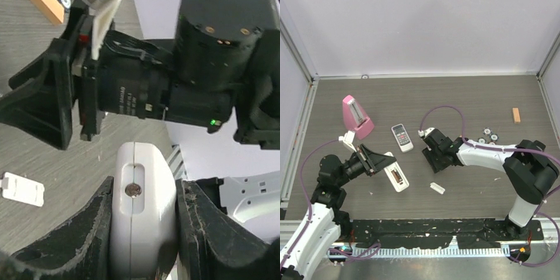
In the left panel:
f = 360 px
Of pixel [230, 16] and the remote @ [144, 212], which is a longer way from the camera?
My answer is pixel [230, 16].

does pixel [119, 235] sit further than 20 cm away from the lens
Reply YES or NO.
NO

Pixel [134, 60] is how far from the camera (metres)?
Maybe 0.284 m.

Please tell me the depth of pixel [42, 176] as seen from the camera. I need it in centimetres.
The camera is 39.2 cm from pixel [42, 176].

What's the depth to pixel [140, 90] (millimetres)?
That's 284 mm.

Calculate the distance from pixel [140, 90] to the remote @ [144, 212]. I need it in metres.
Somewhere around 0.189 m.

